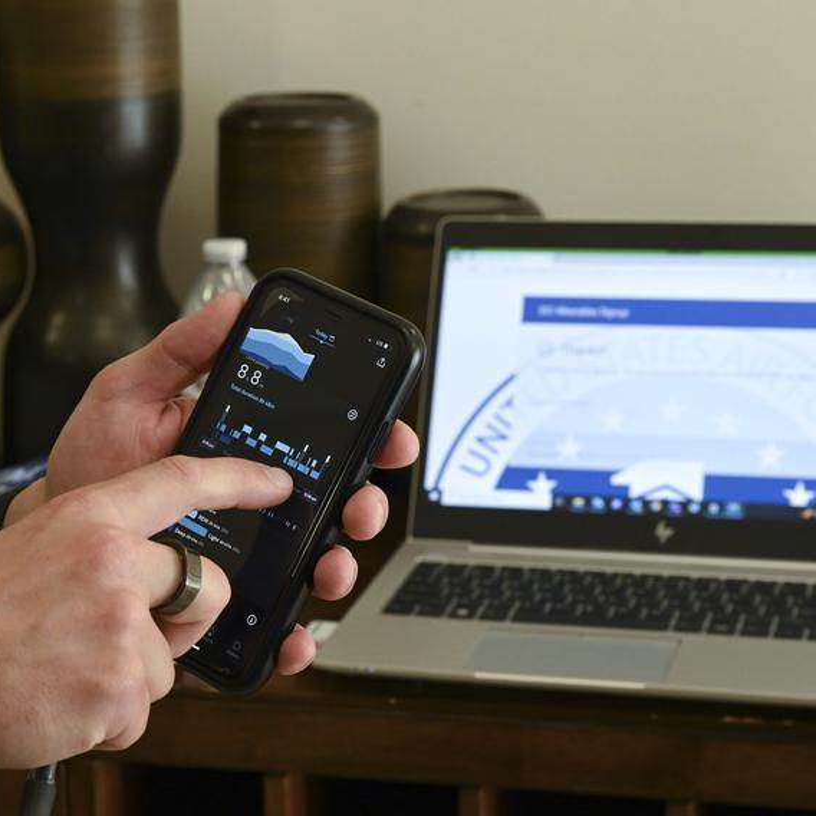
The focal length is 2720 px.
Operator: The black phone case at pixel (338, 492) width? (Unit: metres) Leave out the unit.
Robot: 0.07
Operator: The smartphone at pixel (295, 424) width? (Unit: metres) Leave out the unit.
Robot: 0.07
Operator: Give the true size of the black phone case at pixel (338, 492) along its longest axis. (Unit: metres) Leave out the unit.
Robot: 0.16
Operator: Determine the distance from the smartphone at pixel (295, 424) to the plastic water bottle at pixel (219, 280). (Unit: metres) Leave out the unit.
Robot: 0.51
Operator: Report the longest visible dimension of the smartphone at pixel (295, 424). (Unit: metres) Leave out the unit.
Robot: 0.16
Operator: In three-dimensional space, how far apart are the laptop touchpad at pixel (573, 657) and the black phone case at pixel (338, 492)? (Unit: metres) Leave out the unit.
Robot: 0.32
